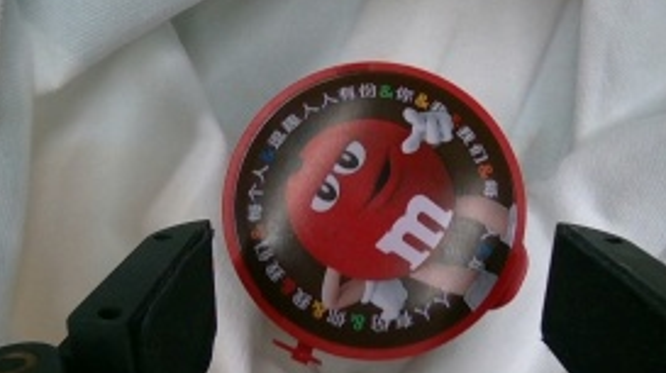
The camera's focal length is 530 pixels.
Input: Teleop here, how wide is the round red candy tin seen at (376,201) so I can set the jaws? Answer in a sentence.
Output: The physical width of the round red candy tin seen at (376,201) comes out to 2.5 inches.
